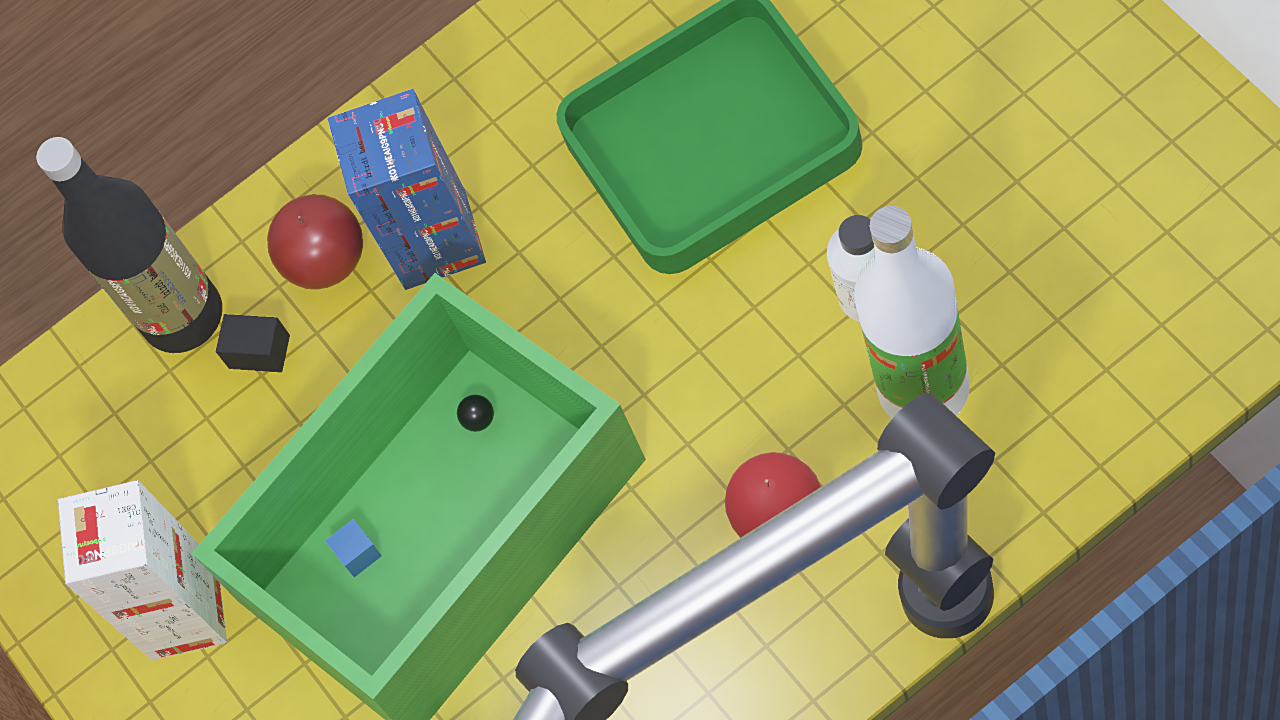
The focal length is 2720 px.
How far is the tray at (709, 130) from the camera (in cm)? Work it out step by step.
Actual span ≈ 21.9 cm
Opposite edges: (602, 197), (817, 63)
Span in the image = sqrt((817 - 602)^2 + (197 - 63)^2) = 253 px
Depth = focal length * actual span / span in the image = 2720 * 21.9 / 253 = 235.4 cm
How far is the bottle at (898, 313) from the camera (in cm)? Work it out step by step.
Actual span ≈ 7.3 cm
Opposite edges: (860, 320), (956, 304)
Span in the image = sqrt((956 - 860)^2 + (320 - 304)^2) = 97 px
Depth = focal length * actual span / span in the image = 2720 * 7.3 / 97 = 204.7 cm
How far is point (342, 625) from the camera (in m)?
2.237
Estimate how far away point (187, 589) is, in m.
2.169
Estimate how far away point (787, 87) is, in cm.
236.5
